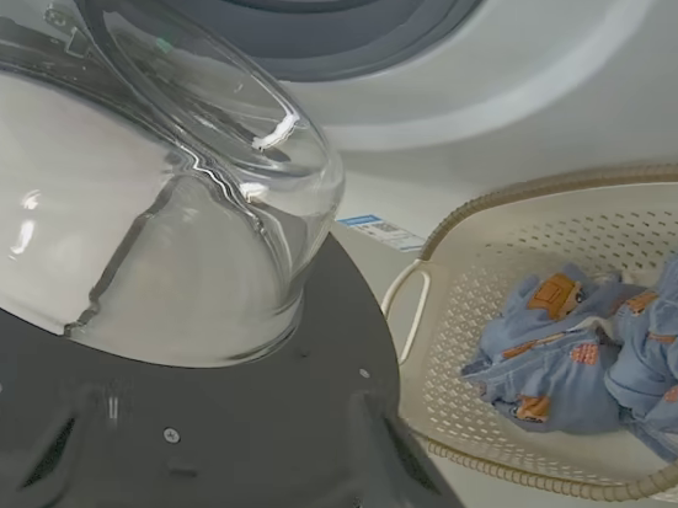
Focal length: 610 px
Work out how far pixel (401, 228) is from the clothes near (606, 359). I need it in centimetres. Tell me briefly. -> About 29.4cm apart.
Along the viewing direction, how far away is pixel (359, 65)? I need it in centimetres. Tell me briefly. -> 46.8cm, roughly.
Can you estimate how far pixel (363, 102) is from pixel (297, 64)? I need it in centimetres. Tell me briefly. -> 6.4cm or so.
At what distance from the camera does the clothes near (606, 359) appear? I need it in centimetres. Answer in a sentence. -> I'd estimate 48.9cm.
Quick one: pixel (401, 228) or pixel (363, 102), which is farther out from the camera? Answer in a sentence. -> My answer is pixel (401, 228).
